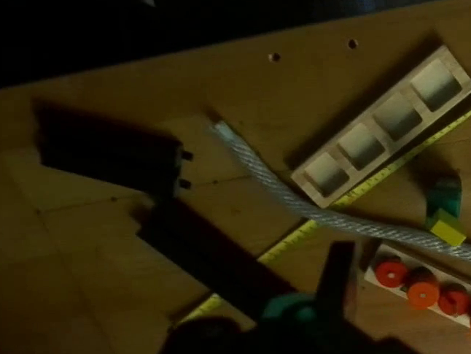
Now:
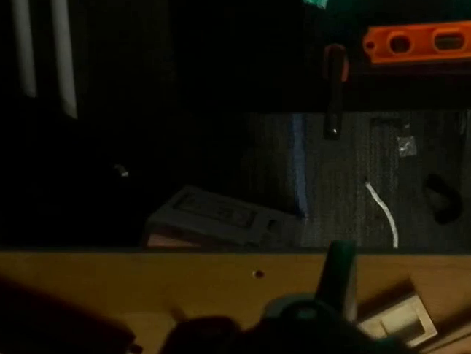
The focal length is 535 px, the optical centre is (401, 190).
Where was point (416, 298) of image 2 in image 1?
[446, 51]
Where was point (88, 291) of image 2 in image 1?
[128, 105]
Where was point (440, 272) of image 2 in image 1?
[468, 16]
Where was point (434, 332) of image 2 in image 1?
out of view
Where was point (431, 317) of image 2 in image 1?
[468, 71]
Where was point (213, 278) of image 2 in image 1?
[233, 70]
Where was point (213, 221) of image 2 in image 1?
hidden
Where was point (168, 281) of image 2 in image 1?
[194, 81]
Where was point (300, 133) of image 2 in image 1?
out of view
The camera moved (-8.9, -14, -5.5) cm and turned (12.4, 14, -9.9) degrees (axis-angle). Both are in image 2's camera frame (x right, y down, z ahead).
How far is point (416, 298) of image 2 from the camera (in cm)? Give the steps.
Same point in image 1: (446, 51)
Lens distortion: small
Corrected for the turn = (446, 51) rotated by (-12.4, -14, 9.9) degrees = (328, 168)
Shift in y = 168 - 298 = -130 px
Pixels from centre = 168 - 190 = -22 px
Depth = (focal length * move down - pixels from centre * move ahead) / shift = (535 * (-14) - (-22) * (-5.5)) / (-130) = (-7490 - 121) / (-130) = -7611 / (-130) = 58.5 cm
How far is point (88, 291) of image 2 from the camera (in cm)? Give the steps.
Same point in image 1: (128, 105)
Lens distortion: small
Corrected for the turn = (128, 105) rotated by (-12.4, -14, 9.9) degrees = (-42, 152)
Shift in y = 152 - 291 = -139 px
Pixels from centre = 152 - 190 = -38 px
Depth = (focal length * move down - pixels from centre * move ahead) / shift = (535 * (-14) - (-38) * (-5.5)) / (-139) = (-7490 - 209) / (-139) = -7699 / (-139) = 55.4 cm
